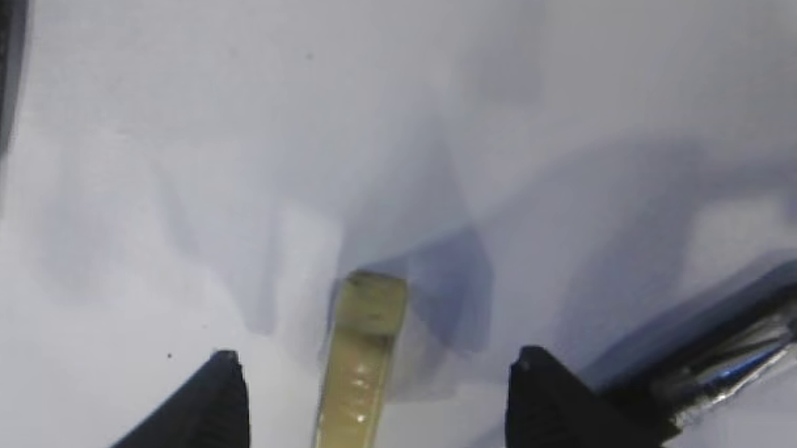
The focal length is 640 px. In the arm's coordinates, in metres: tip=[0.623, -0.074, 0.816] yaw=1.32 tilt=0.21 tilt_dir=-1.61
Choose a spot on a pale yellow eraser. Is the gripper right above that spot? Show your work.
Pale yellow eraser: at (359, 389)
Where the gripper would land: (373, 367)
Gap right in the image ~ -0.001 m
Gap up in the image ~ -0.001 m
Image right, in the arm's axes = (cos(yaw), sin(yaw)) = (cos(1.32), sin(1.32)) = (0.248, 0.969)
Image up, in the arm's axes = (-sin(yaw), cos(yaw)) = (-0.969, 0.248)
Move = gap right * image right + gap up * image up = -0.001 * (0.248, 0.969) + (-0.001) * (-0.969, 0.248) = (0.001, -0.001) m
Target = tip + move = (0.623, -0.074) + (0.001, -0.001) = (0.624, -0.075) m
Distance to move = sqrt(0.001**2 + (-0.001)**2) = 0.001 m
Lined up (within 0.02 m)? 0.001 < 0.02, so yes
